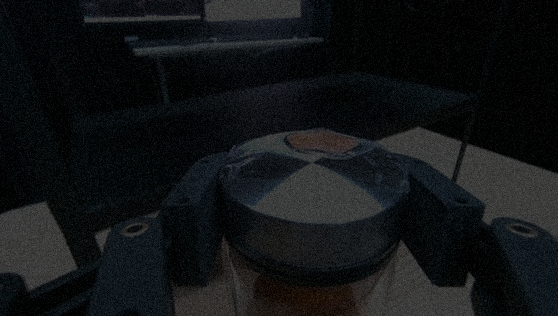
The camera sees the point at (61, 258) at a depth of 24 cm.
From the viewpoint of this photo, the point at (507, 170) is 38 cm away.
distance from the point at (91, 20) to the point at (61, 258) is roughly 164 cm
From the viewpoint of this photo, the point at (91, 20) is 145 cm away.
